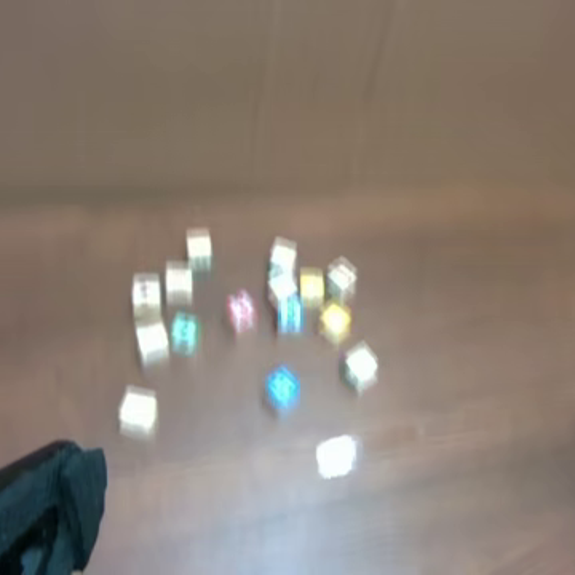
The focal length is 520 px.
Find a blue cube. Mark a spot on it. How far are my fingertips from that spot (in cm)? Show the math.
Where the fingertips would meet: at (335, 472), depth ≈ 9.5 cm
Blue cube: at (283, 384), depth ≈ 58.1 cm
Ahead = object depth - fingertip depth = 58.1 - 9.5 = 48.6 cm
Right of the fingertips ≈ -6.3 cm
Down from the fingertips ≈ 7.3 cm
Distance = sqrt(ahead^2 + right^2 + down^2) = sqrt(48.6^2 + (-6.3)^2 + 7.3^2) = 49.5 cm
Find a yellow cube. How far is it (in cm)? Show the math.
Location: (336, 318)
Opposite edges: (335, 302), (335, 342)
Size in pixels = 342 - 302 = 40 px
Physical size ≈ 5.1 cm
Depth = focal length * physical size / size in pixels = 520 * 5.1 / 40 = 66.3 cm
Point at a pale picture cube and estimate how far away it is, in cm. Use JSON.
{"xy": [361, 360], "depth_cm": 61.9}
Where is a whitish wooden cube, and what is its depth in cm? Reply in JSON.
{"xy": [341, 270], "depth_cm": 68.7}
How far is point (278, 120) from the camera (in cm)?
68.1
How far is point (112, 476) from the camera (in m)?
0.516
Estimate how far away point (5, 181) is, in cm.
65.5
